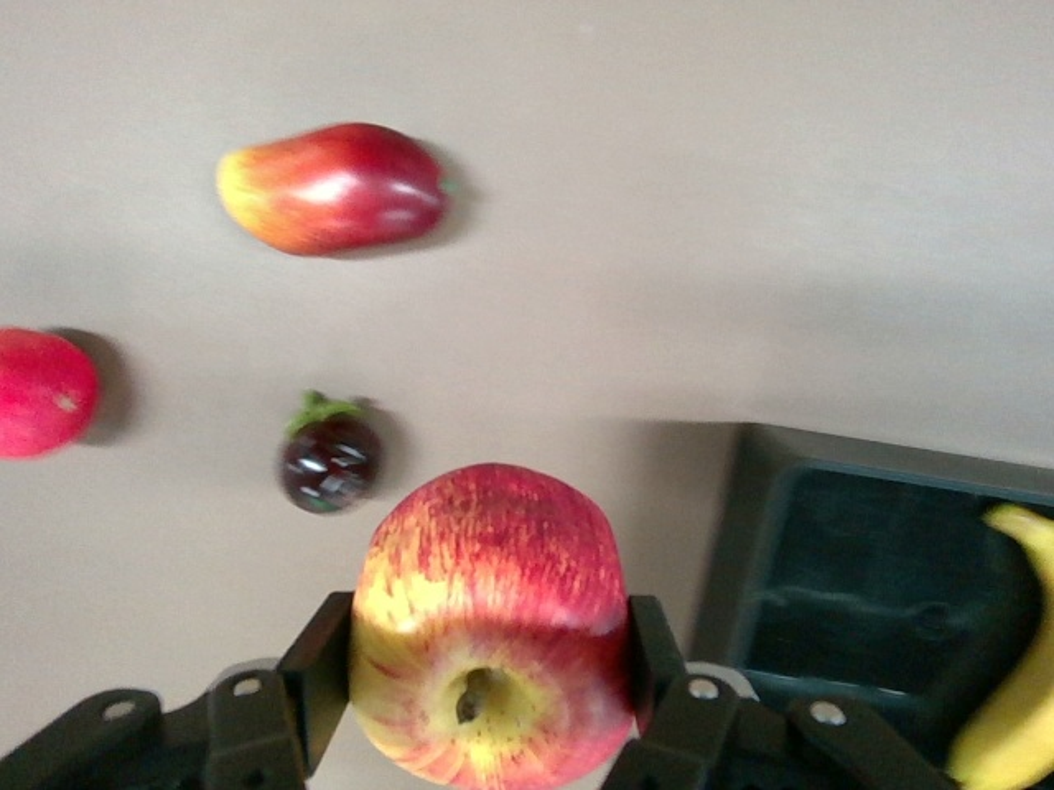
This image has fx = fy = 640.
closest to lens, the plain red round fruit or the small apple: small apple
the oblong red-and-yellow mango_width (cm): 6.1
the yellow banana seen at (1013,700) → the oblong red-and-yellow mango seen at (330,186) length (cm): 50.4
